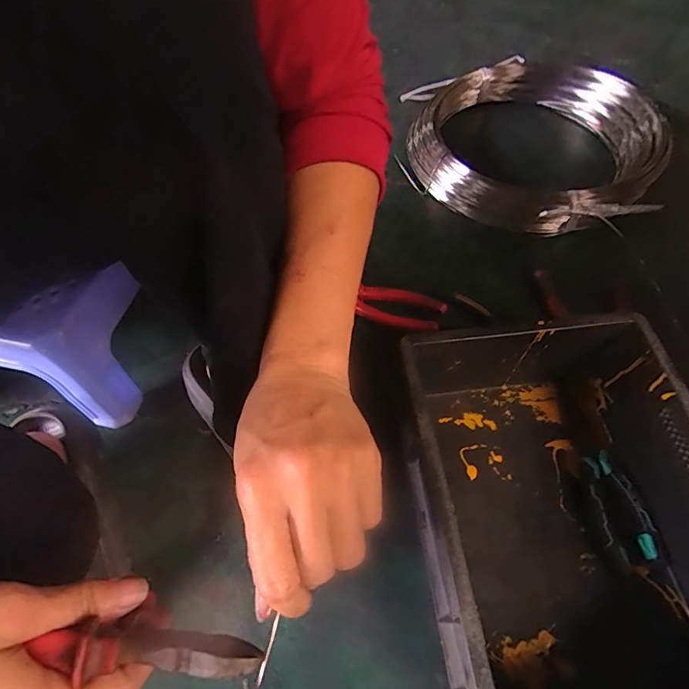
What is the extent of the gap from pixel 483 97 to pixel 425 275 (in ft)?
1.30

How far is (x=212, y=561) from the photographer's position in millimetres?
427

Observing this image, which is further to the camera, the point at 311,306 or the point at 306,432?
the point at 311,306

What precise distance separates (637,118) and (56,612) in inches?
36.78

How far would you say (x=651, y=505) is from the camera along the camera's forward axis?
0.43 m

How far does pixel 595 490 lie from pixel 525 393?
12.4 centimetres

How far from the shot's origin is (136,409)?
521 mm

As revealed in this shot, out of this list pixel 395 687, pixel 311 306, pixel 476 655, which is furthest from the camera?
pixel 395 687

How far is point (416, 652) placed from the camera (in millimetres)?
394

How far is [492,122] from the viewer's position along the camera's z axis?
843mm

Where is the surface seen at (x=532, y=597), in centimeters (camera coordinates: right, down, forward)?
(17.6, 23.8, 40.7)

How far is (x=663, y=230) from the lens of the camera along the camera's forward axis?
2.330 feet

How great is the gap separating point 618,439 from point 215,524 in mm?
451

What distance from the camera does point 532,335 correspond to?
0.44 metres

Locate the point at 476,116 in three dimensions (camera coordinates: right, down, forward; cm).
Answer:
(23.8, -41.3, 80.6)

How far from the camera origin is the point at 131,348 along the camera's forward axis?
548 mm

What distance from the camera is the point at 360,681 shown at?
1.253 feet

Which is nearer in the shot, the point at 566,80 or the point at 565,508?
the point at 565,508

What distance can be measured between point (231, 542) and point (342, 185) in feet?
1.21

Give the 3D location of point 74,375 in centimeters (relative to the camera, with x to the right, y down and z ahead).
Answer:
(-27.5, 3.2, 43.3)

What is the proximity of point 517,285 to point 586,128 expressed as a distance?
408 mm

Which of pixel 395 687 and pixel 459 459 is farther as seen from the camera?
pixel 459 459

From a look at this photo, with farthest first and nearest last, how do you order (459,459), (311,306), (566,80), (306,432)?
(566,80) > (459,459) > (311,306) > (306,432)
